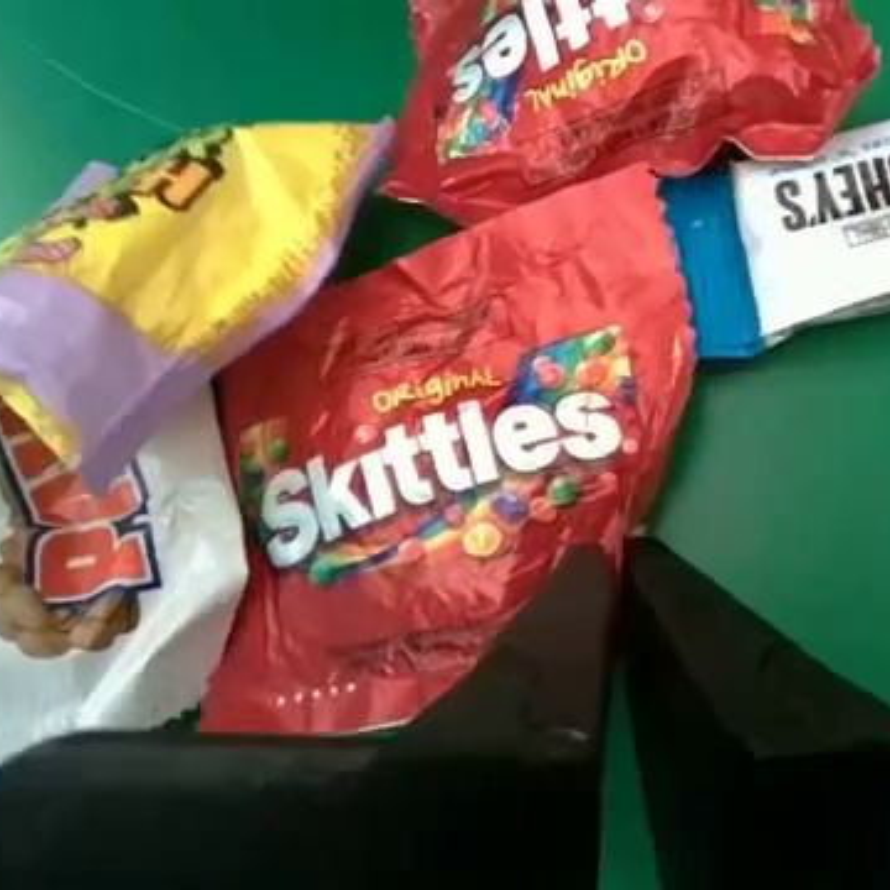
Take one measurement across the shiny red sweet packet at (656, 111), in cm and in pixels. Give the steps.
True size ≈ 6.8 cm
Opposite edges: (404, 111), (846, 111)
Size in the image = 846 − 404 = 442 px
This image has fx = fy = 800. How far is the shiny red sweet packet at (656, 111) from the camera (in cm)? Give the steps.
Distance = focal length × true size / size in the image = 800 × 6.8 / 442 = 12.3 cm
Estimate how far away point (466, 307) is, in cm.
11.7
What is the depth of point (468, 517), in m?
0.109
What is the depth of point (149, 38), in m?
0.175
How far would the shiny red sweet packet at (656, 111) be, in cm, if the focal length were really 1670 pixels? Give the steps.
Distance = focal length × true size / size in the image = 1670 × 6.8 / 442 = 25.7 cm
